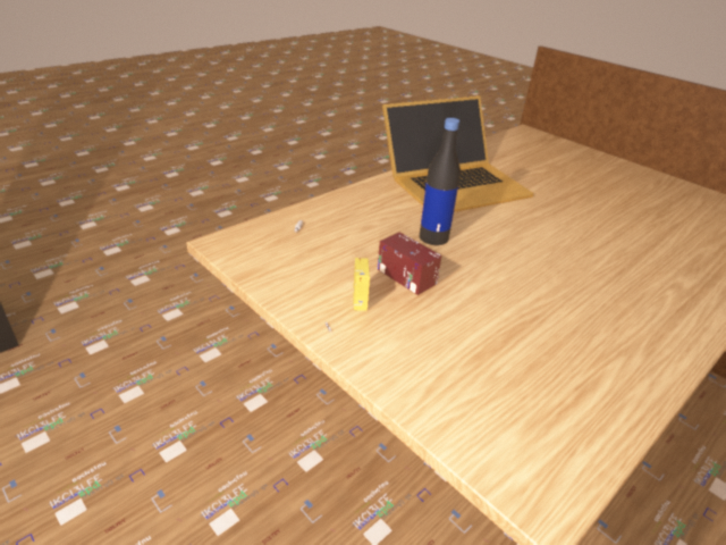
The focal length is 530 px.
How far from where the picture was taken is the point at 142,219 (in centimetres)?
250.5

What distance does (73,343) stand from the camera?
71.42 inches

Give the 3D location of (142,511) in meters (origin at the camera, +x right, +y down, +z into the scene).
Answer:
(-0.558, 0.604, 1.344)

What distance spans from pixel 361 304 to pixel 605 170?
3.682ft

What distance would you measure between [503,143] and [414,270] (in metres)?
0.99

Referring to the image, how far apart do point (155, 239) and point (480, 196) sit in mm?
1529

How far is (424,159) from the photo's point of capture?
1625 millimetres

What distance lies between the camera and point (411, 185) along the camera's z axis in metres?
1.55

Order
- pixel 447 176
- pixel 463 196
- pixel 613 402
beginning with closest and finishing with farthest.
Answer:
pixel 613 402
pixel 447 176
pixel 463 196

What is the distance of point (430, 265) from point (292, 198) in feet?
5.81

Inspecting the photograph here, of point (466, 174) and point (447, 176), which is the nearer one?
point (447, 176)

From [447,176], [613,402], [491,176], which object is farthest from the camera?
[491,176]

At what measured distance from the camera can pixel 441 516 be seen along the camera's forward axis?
4.531 feet

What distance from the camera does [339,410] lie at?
1645mm

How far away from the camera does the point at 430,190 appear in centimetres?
123.7

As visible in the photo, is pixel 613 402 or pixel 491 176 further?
pixel 491 176

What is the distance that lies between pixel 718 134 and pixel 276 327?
57.71 inches

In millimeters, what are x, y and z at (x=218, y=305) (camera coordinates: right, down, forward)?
(-550, 127, 2021)

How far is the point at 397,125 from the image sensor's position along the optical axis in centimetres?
158.2

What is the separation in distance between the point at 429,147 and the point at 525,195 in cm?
32.6

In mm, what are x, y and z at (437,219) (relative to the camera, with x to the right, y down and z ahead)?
(177, -126, 1266)

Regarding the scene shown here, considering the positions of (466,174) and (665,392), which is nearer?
(665,392)

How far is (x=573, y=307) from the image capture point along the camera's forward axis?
1.14m
